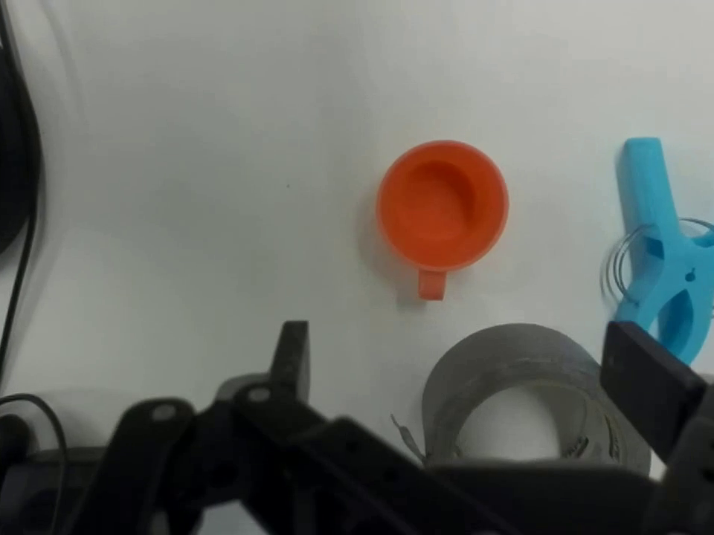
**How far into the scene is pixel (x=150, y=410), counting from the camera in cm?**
That's 10.6 centimeters.

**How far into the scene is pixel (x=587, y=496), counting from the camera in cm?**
That's 8.9 centimeters.

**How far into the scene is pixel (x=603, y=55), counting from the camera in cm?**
That's 26.2 centimeters.

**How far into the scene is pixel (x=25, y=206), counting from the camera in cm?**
That's 28.3 centimeters.

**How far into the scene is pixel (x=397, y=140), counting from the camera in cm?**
That's 27.5 centimeters.

